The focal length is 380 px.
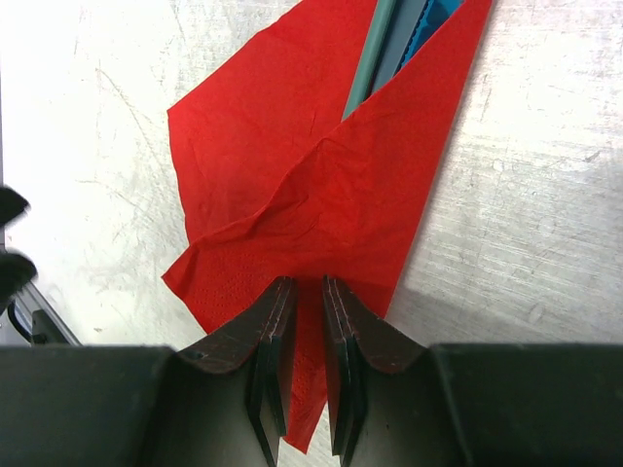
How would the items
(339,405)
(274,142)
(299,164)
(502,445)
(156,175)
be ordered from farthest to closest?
(156,175) → (274,142) → (299,164) → (339,405) → (502,445)

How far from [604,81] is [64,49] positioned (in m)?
0.417

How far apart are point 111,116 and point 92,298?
17.3 cm

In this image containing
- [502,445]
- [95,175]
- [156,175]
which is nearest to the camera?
[502,445]

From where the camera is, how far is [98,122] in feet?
1.049

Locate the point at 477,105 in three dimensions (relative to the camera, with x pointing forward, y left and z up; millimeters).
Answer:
(130, -57, 43)

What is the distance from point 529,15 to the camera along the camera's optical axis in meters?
0.118

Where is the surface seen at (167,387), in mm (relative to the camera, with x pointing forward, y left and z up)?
(32, 12, -13)

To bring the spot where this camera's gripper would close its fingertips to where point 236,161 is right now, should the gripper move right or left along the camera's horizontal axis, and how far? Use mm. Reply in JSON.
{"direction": "left", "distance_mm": 37}

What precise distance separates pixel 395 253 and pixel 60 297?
1.387 feet

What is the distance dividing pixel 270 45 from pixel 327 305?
0.133m

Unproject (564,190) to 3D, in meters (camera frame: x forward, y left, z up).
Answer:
(0.116, -0.078, 0.013)

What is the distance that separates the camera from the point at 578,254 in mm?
115

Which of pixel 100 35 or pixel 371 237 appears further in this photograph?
pixel 100 35

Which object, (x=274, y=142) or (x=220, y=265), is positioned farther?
(x=274, y=142)

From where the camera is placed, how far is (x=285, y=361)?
110 mm

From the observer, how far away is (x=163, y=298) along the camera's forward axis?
0.277 meters

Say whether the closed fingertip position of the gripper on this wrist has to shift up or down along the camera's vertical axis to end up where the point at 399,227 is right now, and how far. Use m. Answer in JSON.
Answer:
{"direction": "up", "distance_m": 0.021}

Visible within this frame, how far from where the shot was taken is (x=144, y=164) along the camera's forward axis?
0.277 metres

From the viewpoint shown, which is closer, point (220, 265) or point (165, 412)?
point (165, 412)

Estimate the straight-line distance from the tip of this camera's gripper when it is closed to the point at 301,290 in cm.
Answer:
0.5

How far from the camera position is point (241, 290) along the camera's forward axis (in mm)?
155

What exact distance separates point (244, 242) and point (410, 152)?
0.071m

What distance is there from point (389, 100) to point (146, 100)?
20.6 centimetres

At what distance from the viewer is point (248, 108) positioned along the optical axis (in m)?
0.198

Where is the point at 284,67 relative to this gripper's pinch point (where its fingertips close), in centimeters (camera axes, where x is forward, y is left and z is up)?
(2.9, 0.9, 9.6)

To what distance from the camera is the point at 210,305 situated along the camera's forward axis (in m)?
0.156
